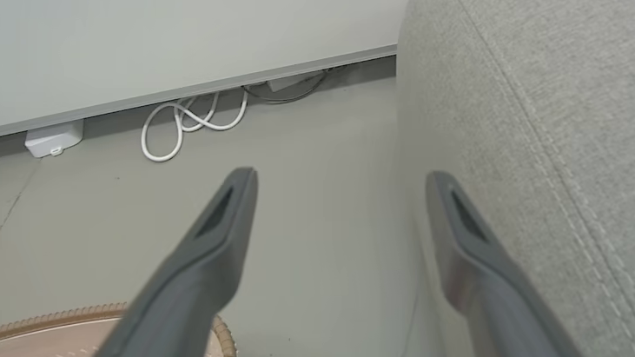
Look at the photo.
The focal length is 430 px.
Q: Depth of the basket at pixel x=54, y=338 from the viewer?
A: About 15.5 in from the camera.
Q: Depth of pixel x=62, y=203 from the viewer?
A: About 28.3 in from the camera.
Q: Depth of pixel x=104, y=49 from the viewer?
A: About 26.6 in from the camera.
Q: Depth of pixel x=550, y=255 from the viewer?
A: About 6.2 in from the camera.
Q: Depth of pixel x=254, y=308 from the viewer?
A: About 20.7 in from the camera.
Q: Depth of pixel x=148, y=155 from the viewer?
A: About 29.7 in from the camera.
